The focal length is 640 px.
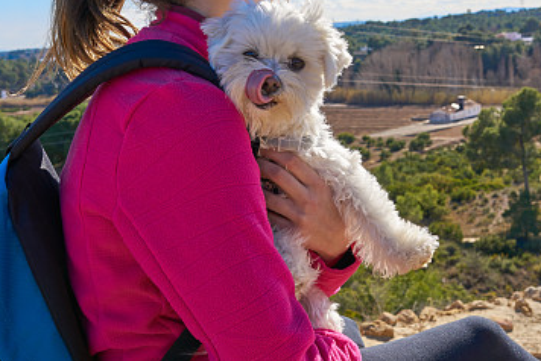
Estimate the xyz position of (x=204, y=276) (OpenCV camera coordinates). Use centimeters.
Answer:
(-13, 19, 130)

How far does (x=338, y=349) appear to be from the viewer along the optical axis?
5.45 feet

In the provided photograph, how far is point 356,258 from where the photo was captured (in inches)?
76.6

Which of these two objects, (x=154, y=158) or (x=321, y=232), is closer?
(x=154, y=158)

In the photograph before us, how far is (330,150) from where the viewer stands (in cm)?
189

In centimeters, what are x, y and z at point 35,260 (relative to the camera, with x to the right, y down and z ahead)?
(-53, 18, 153)

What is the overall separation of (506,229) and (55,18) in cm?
2823

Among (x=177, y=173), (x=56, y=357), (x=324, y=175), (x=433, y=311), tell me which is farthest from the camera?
(x=433, y=311)

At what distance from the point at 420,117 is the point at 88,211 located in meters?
59.2

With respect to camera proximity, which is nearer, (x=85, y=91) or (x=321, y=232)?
(x=85, y=91)

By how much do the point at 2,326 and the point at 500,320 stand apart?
5176 mm

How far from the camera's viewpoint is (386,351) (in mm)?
1961

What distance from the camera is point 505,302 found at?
6.64 metres

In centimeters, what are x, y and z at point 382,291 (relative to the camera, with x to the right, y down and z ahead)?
(151, 148, 865)

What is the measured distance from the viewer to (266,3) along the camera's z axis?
161 cm

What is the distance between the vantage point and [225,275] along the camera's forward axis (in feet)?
4.25

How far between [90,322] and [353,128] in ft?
179

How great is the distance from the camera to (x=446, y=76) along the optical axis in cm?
5717

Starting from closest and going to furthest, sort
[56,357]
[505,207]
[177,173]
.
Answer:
1. [177,173]
2. [56,357]
3. [505,207]

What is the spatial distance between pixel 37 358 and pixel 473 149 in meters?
30.3

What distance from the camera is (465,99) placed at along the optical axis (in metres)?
53.1

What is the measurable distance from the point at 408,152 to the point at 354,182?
46324 mm

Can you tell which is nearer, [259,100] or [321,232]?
[259,100]
